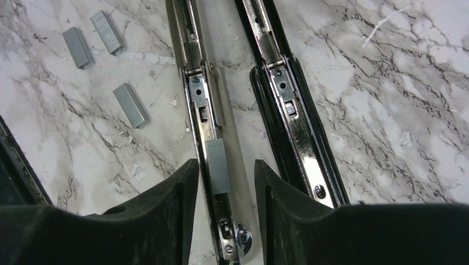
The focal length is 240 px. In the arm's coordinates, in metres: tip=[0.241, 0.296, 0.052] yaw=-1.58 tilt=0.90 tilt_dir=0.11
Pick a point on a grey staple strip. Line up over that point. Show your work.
Grey staple strip: at (214, 144)
Spot straight below the gripper: (230, 162)
Offset right in the image ≈ -0.010 m
Offset up in the image ≈ 0.012 m
Image right, in the arm's axes = (cos(yaw), sin(yaw)) = (cos(-1.58), sin(-1.58)) = (-0.009, -1.000)
Image up, in the arm's axes = (-sin(yaw), cos(yaw)) = (1.000, -0.009)
Move = offset right * image right + offset up * image up = -0.010 * (-0.009, -1.000) + 0.012 * (1.000, -0.009) = (0.012, 0.010) m
New position = tip + move = (0.241, 0.296) + (0.012, 0.010) = (0.253, 0.306) m
Length of the move = sqrt(0.012^2 + 0.010^2) = 0.016 m
Lined up before the move (within 0.02 m)? 0.016 < 0.02, so yes
